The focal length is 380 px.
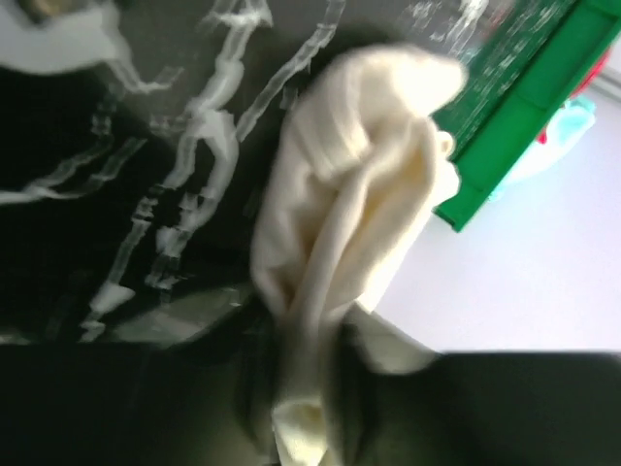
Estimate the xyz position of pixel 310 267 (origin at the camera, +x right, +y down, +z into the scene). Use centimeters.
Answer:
(0.0, 0.8, 9.6)

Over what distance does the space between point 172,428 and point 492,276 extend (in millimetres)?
784

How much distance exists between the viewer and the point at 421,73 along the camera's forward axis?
10.2 cm

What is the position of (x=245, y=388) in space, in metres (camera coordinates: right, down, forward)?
(-0.011, 0.024, 0.060)

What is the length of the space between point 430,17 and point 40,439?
126 millimetres

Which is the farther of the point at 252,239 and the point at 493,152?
the point at 493,152

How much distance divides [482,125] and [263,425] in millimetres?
510

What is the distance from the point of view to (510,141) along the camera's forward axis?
1.587ft

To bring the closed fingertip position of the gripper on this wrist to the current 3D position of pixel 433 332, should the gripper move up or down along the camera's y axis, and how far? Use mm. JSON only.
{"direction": "down", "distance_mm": 176}

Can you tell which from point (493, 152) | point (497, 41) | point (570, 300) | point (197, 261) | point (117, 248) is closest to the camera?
point (117, 248)

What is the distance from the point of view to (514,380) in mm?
33

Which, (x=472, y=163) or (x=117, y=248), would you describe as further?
(x=472, y=163)

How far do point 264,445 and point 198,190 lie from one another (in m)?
0.06

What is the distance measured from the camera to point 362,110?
0.298ft

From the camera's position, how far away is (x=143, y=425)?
3.3cm

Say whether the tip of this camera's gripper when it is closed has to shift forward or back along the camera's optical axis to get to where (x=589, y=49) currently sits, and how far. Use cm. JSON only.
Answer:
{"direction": "forward", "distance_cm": 30.1}

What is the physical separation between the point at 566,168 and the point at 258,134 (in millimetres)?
782

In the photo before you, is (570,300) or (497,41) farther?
(570,300)

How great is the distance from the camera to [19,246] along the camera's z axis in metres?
0.05

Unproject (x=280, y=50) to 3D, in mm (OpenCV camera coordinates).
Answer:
(-5, -32, 65)

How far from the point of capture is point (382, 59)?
89mm

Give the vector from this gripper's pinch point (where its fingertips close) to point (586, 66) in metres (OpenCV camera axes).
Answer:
(0.331, -0.223, 0.299)

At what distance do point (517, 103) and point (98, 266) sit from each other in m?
0.55

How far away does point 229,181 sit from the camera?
7.9 cm

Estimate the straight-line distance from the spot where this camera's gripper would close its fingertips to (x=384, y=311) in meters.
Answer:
0.68

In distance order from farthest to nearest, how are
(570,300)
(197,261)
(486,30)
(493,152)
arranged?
(570,300) → (493,152) → (486,30) → (197,261)

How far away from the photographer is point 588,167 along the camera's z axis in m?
0.68
